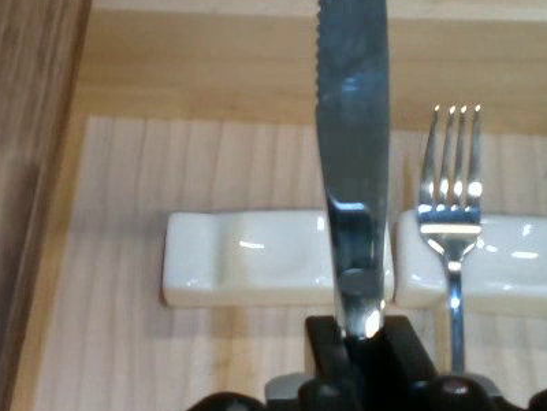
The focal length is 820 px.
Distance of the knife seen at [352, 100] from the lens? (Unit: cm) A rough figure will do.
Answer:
17 cm
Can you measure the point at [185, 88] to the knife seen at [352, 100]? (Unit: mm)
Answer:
249 mm
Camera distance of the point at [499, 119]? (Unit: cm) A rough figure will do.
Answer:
41 cm
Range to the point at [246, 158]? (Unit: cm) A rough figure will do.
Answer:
42 cm
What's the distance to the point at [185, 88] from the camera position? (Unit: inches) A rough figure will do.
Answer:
16 in
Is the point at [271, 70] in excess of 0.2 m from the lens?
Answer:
Yes
